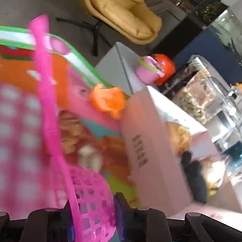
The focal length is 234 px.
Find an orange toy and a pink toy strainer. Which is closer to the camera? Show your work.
Orange toy: at (107, 99), depth ~ 33.3 cm
Pink toy strainer: at (91, 208), depth ~ 12.2 cm
Depths: 12.2 < 33.3
Closer to the camera: pink toy strainer
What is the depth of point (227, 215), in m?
0.287
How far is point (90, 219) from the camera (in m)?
0.117
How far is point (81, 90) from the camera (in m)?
0.347
